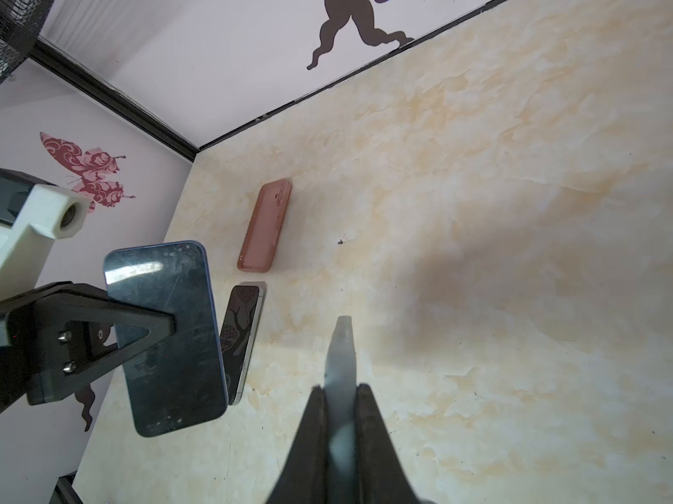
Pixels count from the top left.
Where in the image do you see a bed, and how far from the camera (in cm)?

Not found

distance camera point <393, 78>
Use cm.

41.2

the depth at the empty pink case? Use cm.

46.3

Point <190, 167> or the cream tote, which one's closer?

No cream tote visible

